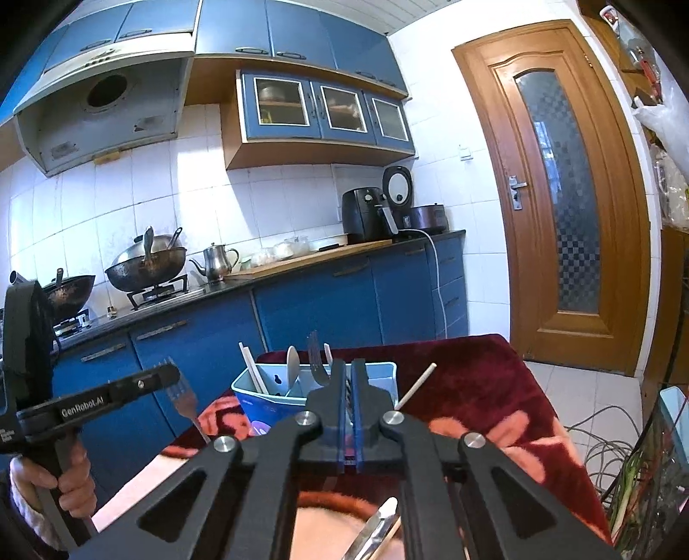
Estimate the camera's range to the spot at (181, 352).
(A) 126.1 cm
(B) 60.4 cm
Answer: (B)
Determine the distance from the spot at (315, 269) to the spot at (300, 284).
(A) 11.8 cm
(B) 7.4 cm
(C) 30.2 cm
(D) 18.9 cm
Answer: (B)
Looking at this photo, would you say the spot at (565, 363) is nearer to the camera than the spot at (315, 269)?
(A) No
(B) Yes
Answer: (A)
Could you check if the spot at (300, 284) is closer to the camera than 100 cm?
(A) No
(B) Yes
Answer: (B)
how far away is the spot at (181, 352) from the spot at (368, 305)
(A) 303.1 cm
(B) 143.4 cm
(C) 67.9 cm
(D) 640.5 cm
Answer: (C)
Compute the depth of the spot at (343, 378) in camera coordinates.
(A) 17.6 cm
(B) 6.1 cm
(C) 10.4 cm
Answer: (C)
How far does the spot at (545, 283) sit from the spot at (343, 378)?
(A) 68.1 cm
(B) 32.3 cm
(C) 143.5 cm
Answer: (C)
